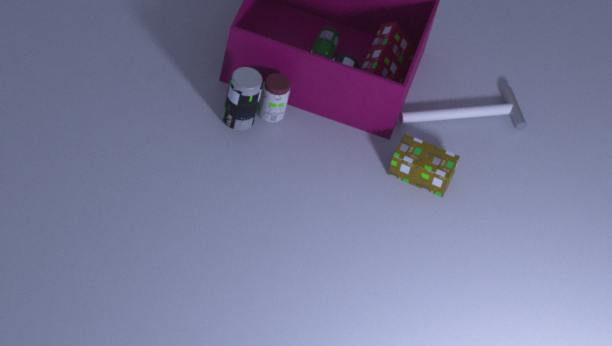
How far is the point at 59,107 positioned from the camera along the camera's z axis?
4656 mm

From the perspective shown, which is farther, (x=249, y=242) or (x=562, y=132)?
(x=562, y=132)

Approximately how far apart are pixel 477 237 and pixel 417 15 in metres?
0.57

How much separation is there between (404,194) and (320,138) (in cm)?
22.7

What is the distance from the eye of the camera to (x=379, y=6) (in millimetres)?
4893

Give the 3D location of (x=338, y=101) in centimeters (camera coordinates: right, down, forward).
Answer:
(7.2, -15.7, 472.3)

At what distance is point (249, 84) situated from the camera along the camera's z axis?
460.7 centimetres

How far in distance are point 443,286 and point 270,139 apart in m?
0.51

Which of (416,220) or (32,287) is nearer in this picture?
(32,287)

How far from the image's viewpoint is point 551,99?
4930 mm

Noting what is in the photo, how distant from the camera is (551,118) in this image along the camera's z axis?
16.042 feet

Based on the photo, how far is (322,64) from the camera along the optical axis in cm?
465.8

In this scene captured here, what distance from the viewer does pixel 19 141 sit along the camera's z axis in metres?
4.57

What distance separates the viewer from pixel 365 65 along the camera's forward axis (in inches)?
188.08

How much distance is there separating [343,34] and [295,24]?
11.3 cm

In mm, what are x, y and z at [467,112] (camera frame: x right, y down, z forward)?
(360, -134, 4825)
